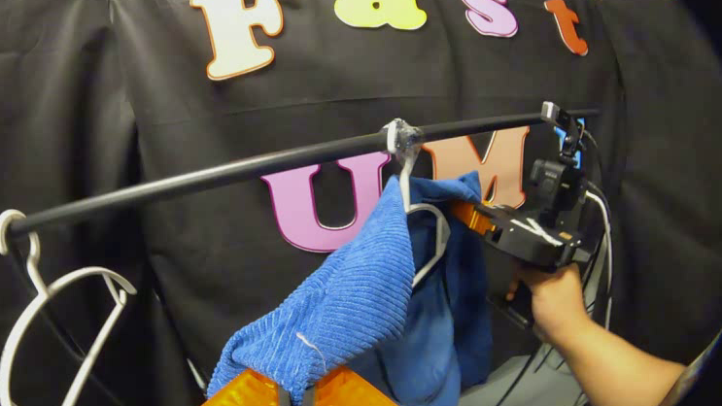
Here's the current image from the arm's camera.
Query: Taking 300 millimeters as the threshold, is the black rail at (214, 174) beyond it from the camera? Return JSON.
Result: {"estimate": false}
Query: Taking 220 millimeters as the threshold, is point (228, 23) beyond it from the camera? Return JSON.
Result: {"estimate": true}
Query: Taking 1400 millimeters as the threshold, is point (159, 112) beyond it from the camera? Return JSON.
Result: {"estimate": false}
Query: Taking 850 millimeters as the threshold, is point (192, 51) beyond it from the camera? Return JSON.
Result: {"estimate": false}
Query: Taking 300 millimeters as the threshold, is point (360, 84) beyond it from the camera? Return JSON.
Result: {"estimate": true}
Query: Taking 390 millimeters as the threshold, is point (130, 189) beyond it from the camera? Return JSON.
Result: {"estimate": false}
